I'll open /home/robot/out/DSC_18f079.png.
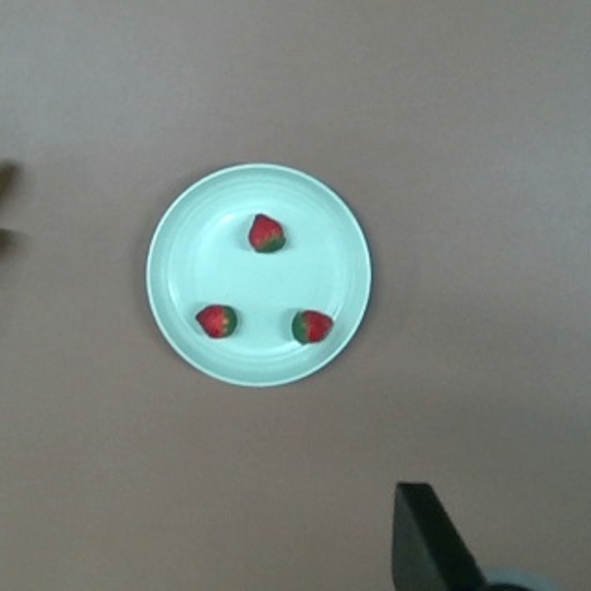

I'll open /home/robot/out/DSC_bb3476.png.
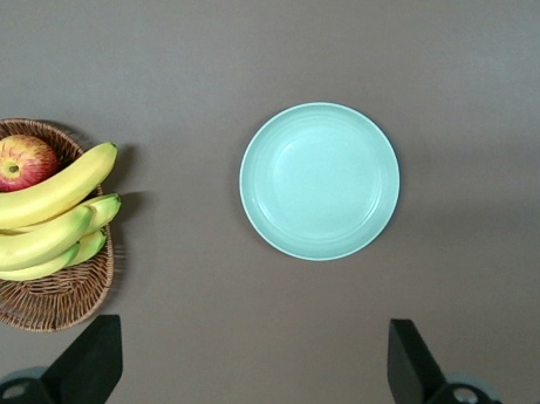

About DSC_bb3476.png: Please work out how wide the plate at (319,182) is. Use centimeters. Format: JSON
{"value_cm": 19.9}
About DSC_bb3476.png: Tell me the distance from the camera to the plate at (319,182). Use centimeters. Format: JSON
{"value_cm": 58.3}
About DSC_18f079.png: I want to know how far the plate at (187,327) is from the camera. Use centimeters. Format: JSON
{"value_cm": 65.5}
